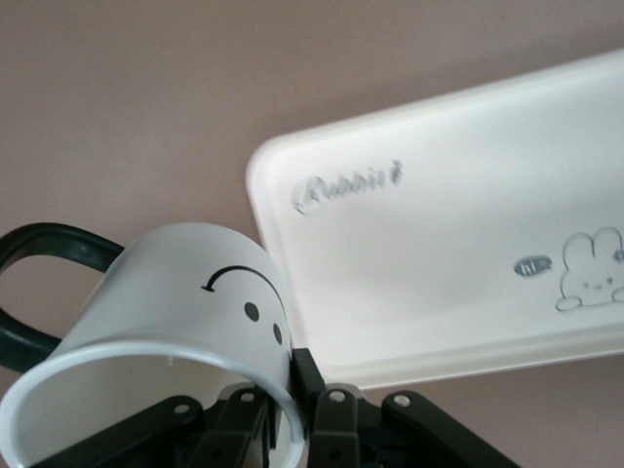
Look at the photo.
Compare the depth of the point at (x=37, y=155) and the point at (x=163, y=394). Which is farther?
The point at (x=37, y=155).

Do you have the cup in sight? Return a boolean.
True

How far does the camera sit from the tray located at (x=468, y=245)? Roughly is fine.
29 cm.

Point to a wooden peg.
No wooden peg in view, so I can't say.

